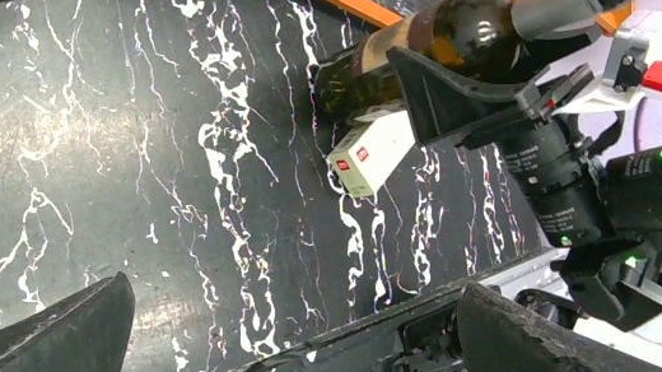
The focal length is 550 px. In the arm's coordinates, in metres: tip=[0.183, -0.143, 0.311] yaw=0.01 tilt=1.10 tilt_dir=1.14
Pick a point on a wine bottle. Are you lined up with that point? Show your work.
Wine bottle: pixel (458, 28)
Where the gripper would land if lowered vertically: (16, 263)
Offset right in the picture: about 0.237 m
Offset up in the picture: about 0.169 m
Picture right, in the arm's axes = (cos(yaw), sin(yaw)) = (cos(0.01), sin(0.01)) = (1.000, 0.010)
Picture up, in the arm's axes = (-sin(yaw), cos(yaw)) = (-0.010, 1.000)
Move = offset right * picture right + offset up * picture up = 0.237 * (1.000, 0.010) + 0.169 * (-0.010, 1.000) = (0.235, 0.171) m
Goal = tip + move = (0.183, -0.143) + (0.235, 0.171) = (0.418, 0.028) m
Distance to move = sqrt(0.235^2 + 0.171^2) = 0.291 m
Lined up (within 0.02 m)? 0.291 >= 0.02, so no
